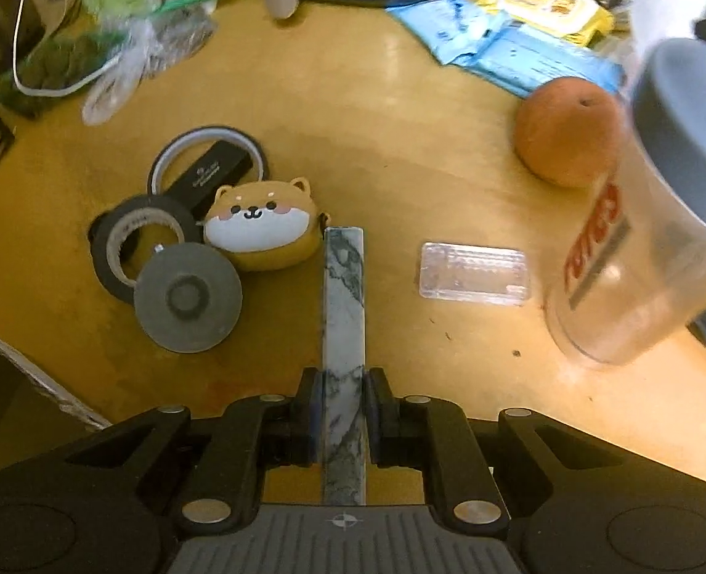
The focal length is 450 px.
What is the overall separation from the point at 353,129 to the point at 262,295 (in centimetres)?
15.2

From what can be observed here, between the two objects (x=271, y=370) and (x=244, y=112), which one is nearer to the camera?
(x=271, y=370)

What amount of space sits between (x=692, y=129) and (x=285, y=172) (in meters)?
0.271

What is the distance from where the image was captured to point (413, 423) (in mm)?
97

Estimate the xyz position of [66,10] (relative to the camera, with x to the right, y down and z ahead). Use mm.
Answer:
(-444, -426, 520)

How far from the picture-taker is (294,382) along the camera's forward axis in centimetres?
25.6

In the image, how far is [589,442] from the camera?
76 mm

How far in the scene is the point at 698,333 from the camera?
0.244m

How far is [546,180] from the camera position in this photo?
0.305m

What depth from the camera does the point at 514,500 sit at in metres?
0.076

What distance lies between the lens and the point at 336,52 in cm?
39.4

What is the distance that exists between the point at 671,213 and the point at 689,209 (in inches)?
0.40

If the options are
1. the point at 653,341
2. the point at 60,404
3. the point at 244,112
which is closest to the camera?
the point at 60,404

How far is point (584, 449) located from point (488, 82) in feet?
1.189

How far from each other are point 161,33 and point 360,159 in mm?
273

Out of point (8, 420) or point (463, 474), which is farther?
point (8, 420)

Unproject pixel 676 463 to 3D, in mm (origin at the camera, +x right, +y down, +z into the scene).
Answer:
(195, 108, 213)

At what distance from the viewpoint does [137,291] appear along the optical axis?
8.83 inches

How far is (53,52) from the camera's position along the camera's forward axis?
1.227ft

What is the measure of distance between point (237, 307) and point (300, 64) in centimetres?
26.4

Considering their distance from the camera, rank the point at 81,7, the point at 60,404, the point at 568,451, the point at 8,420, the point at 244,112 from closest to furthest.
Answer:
the point at 568,451 < the point at 60,404 < the point at 8,420 < the point at 244,112 < the point at 81,7

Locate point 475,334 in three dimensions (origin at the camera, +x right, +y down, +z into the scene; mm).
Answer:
(71, 28, 262)

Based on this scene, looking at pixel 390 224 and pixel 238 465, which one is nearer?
pixel 238 465
